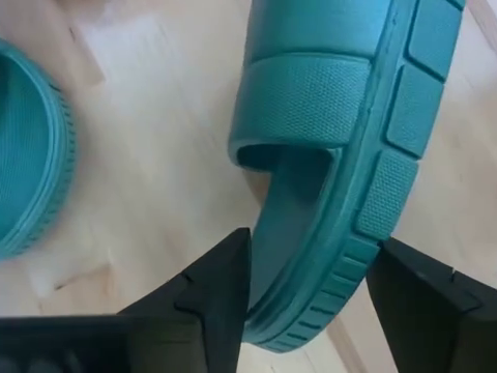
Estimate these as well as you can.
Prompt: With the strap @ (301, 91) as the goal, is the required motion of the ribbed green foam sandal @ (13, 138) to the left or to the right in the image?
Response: right

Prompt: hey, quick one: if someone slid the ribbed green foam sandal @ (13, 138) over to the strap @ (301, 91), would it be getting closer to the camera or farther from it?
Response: closer

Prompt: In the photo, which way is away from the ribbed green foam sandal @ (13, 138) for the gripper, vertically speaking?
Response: down

